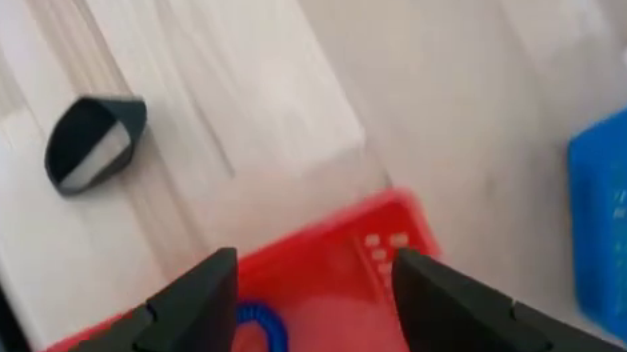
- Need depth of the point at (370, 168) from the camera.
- 22 cm
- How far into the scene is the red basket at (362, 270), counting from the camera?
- 21 cm
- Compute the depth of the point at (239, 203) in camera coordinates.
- 21 cm
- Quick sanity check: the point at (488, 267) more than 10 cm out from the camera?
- yes
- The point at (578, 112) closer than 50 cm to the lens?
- yes
